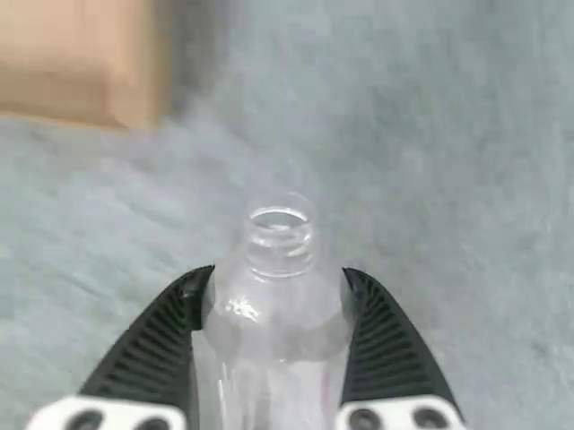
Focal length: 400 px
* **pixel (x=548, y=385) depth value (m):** 0.25
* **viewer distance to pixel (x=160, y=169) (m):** 0.20
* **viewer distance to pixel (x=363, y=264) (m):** 0.22
